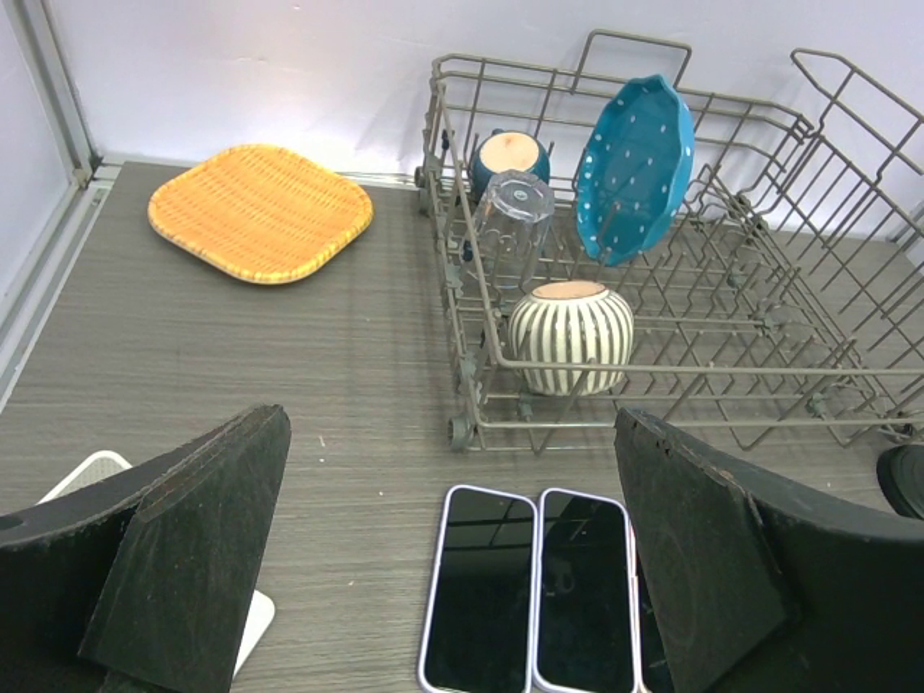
Query: How far are you from the phone near (480, 607)? Measure from the fingertips.
Result: 29.7 centimeters
Query: Current distance from fingertips to the white folding stand near (104, 462)?
Result: 24.7 centimeters
